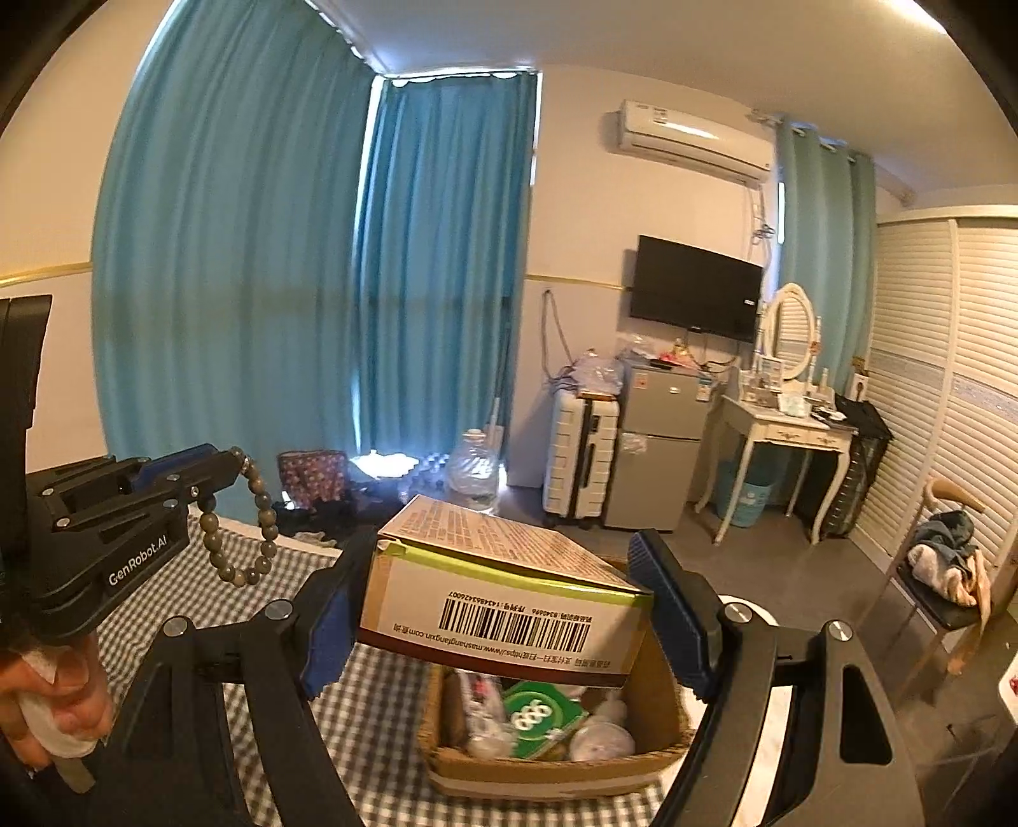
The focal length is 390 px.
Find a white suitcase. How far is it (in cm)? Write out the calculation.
Location: (581, 449)
Edges: (548, 454), (611, 463)
Span in pixels = √((611 − 548)² + (463 − 454)²) = 64 px
Real span ≈ 28.9 cm
Depth = focal length × real span / span in pixels = 390 × 28.9 / 64 = 176.1 cm
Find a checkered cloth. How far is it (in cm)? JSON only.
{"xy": [369, 713], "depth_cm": 35.7}
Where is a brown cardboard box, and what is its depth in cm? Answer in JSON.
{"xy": [659, 722], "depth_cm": 27.9}
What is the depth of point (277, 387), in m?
1.51
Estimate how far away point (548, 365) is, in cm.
204.9
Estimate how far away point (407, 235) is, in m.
1.97
